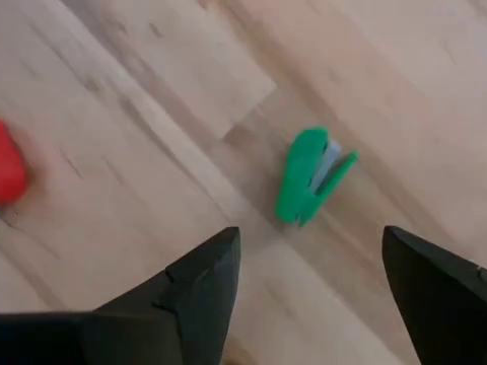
The straight-line distance between the gripper tips and the green stapler at 311,190 is 24 mm.
